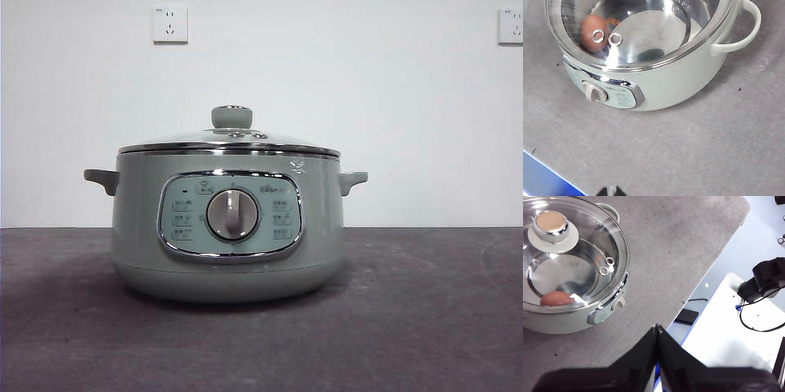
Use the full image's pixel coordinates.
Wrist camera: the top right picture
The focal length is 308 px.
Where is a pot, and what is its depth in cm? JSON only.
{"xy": [660, 82], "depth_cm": 37.2}
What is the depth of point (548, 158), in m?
0.488
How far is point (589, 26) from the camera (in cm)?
46.3
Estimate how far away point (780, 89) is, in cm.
44.0
